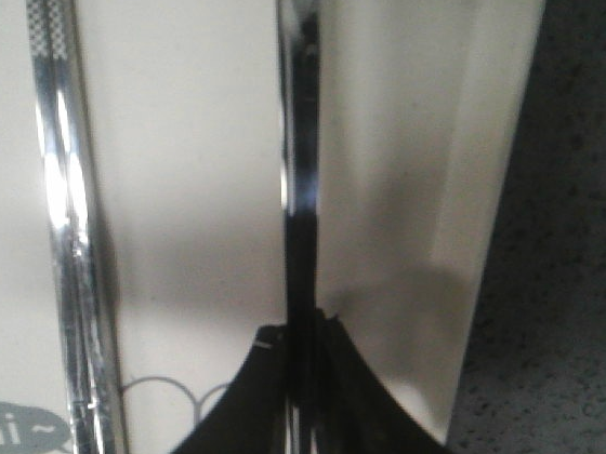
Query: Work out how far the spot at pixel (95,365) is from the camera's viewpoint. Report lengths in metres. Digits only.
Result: 0.138
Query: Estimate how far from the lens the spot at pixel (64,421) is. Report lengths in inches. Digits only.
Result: 5.7
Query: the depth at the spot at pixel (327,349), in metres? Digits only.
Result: 0.099
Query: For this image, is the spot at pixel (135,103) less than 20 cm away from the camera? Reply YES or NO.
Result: YES
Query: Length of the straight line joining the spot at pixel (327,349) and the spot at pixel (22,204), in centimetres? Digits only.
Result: 8.0
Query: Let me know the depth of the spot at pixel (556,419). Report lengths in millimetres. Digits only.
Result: 145
